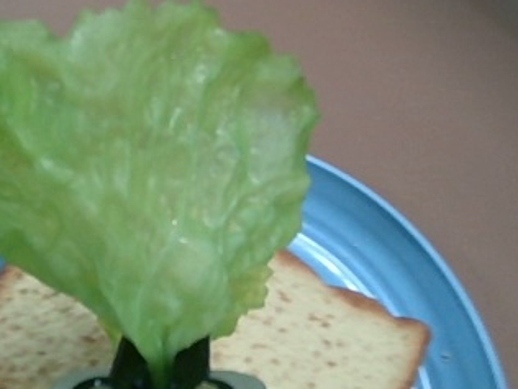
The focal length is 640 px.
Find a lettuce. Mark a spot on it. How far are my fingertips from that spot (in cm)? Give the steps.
Where the fingertips would meet: at (172, 349), depth ≈ 16.4 cm
Lettuce: at (120, 155), depth ≈ 13.3 cm
Forward = object depth - fingertip depth = 13.3 - 16.4 = -3.1 cm
Right of the fingertips ≈ -0.9 cm
Down from the fingertips ≈ -5.2 cm
Total distance = sqrt(forward^2 + right^2 + down^2) = sqrt((-3.1)^2 + (-0.9)^2 + (-5.2)^2) = 6.1 cm
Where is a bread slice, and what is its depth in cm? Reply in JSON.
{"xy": [320, 337], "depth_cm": 22.2}
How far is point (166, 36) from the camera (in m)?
0.14
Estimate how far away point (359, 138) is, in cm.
32.0
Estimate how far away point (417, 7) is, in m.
0.41
